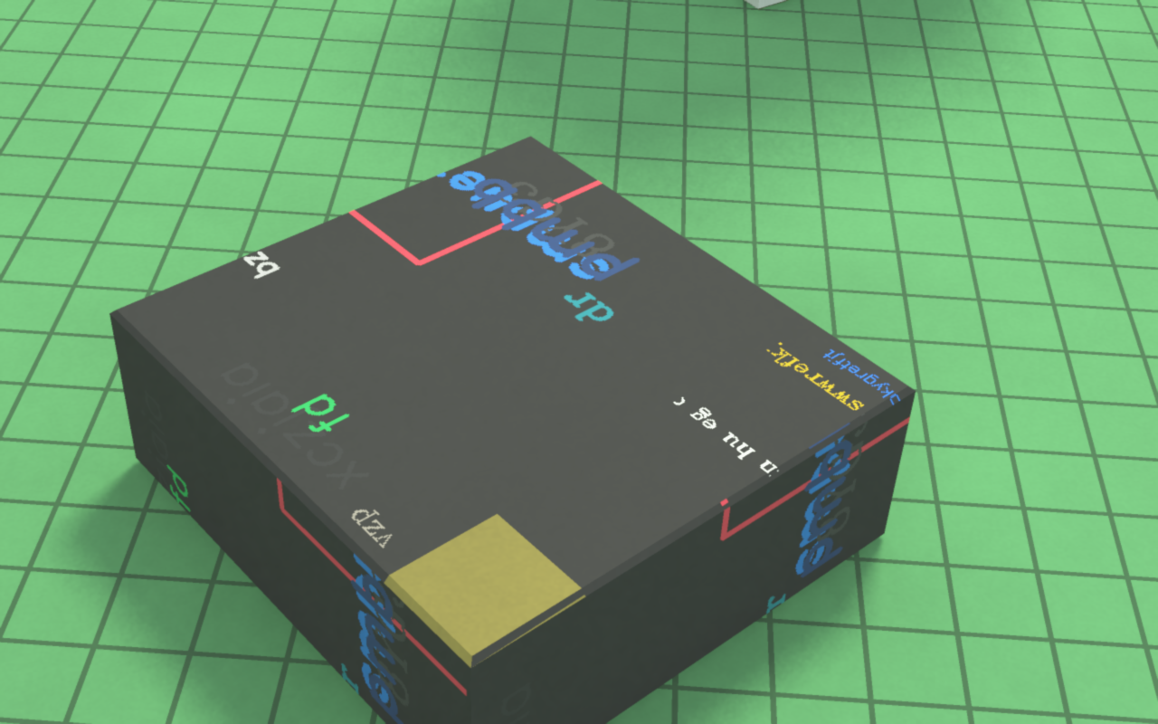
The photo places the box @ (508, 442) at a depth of 21.6 centimeters.
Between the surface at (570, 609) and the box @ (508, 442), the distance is 2.9 centimeters.
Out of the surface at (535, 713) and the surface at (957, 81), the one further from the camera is the surface at (957, 81).
